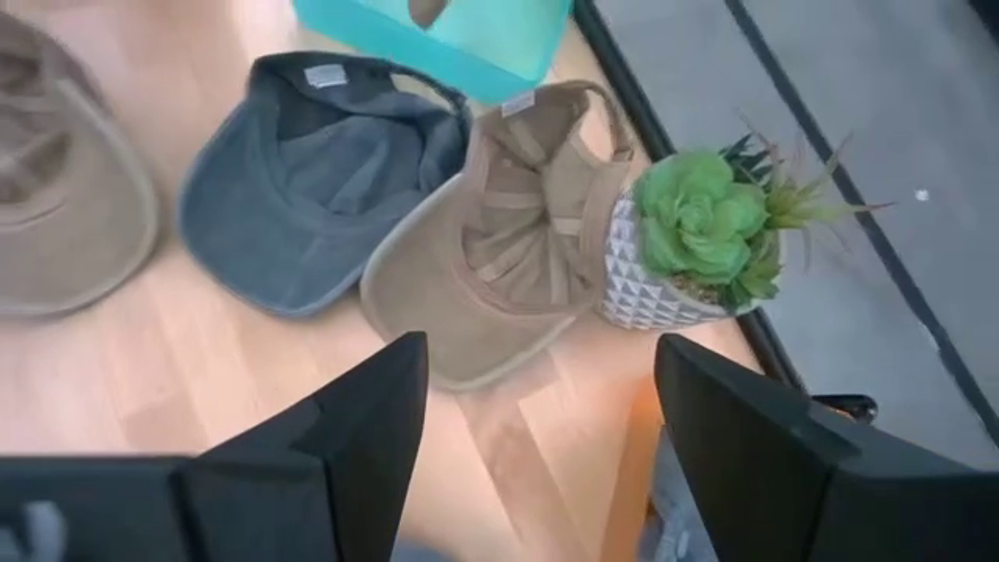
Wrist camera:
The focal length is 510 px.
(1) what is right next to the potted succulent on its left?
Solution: a tan cap is right next to the potted succulent.
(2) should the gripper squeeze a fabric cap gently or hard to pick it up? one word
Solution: gently
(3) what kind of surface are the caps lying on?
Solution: a light wooden surface
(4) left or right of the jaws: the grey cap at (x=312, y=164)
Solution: left
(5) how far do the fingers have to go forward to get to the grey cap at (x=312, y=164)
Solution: 0.357 meters
